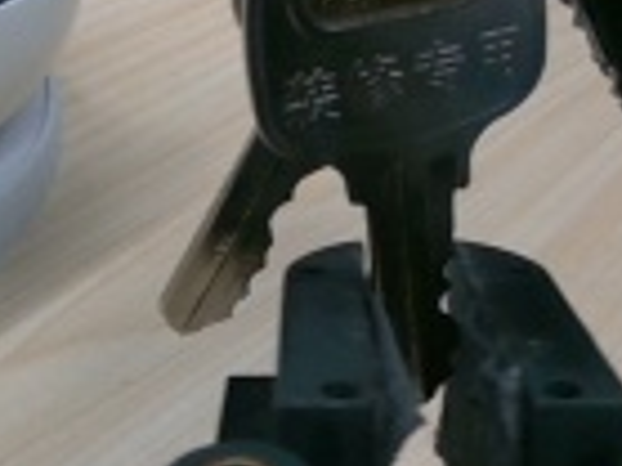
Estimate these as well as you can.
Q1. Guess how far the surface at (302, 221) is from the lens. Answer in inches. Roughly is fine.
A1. The camera is 11 inches from the surface at (302, 221).

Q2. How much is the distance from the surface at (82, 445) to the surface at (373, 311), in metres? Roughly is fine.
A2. approx 0.13 metres

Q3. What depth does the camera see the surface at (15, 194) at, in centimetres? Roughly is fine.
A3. 25 centimetres.

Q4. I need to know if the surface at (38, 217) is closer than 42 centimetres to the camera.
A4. yes

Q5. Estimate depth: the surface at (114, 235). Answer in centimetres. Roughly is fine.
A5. That's 26 centimetres.

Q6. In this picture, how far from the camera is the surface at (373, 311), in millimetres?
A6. It's 97 millimetres away.

